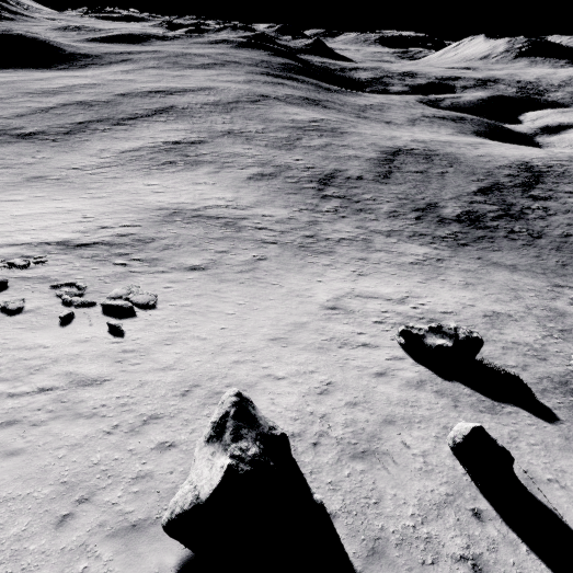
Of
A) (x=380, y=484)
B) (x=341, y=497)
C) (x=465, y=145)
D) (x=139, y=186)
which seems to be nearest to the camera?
(x=341, y=497)

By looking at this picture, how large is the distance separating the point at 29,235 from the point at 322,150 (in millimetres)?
38986

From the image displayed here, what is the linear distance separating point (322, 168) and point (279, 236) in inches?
849

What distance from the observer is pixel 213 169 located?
4088 cm

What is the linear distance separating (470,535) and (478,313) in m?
15.5

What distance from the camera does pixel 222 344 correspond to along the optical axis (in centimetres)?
1344

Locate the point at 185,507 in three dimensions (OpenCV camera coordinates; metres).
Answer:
(-1.70, 3.71, 5.84)

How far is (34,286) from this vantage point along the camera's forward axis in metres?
15.6

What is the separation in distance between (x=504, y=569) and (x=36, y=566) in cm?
919

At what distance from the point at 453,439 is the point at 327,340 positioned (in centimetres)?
657

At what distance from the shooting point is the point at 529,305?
2440cm

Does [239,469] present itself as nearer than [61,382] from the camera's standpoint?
Yes

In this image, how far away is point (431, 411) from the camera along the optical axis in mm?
12017

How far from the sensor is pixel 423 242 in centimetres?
3124

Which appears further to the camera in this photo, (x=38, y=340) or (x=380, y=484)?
(x=38, y=340)

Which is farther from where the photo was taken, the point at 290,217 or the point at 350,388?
the point at 290,217

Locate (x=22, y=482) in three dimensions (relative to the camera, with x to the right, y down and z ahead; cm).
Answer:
(-564, 418, 734)

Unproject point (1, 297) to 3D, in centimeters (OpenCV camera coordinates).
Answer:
(-1184, 45, 1427)

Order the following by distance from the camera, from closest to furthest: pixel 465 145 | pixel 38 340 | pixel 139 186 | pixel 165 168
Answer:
pixel 38 340, pixel 139 186, pixel 165 168, pixel 465 145

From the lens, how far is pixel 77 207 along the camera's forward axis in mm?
26991

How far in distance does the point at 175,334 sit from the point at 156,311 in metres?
2.18

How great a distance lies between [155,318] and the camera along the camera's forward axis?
14.5m

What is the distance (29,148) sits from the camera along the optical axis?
4724 cm
